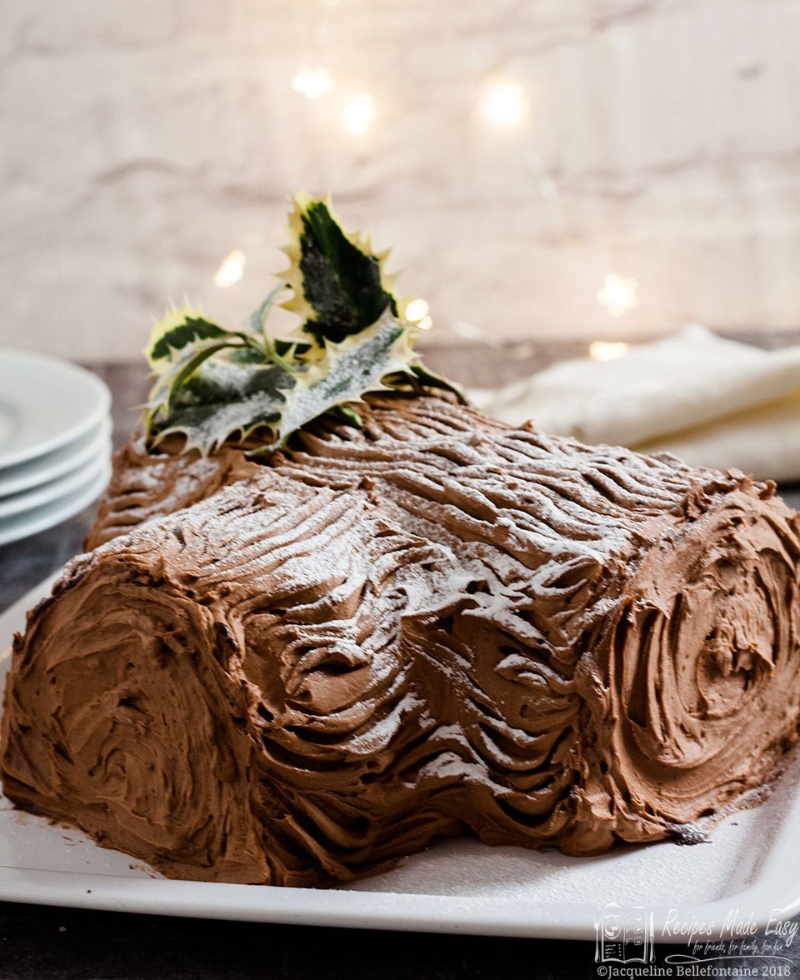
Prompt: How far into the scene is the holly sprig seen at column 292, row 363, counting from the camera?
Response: 621 millimetres

